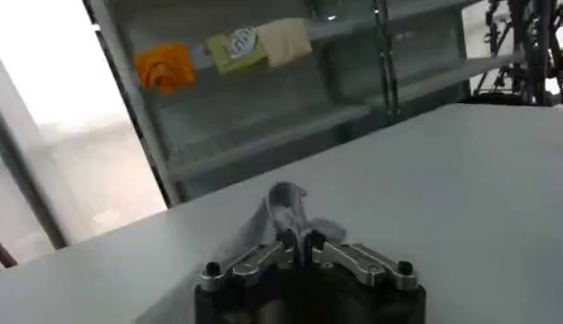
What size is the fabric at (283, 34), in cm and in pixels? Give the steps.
True size ≈ 15.7 cm
Endpoints: (279, 20), (292, 61)
Size in the image = √((292 - 279)² + (61 - 20)²) = 43 px
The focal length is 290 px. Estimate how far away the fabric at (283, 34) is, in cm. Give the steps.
Distance = focal length × true size / size in the image = 290 × 15.7 / 43 = 105.9 cm
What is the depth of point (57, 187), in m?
1.506
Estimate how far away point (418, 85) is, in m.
1.459
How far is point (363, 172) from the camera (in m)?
0.517
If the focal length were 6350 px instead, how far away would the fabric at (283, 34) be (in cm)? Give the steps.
Distance = focal length × true size / size in the image = 6350 × 15.7 / 43 = 2318.5 cm
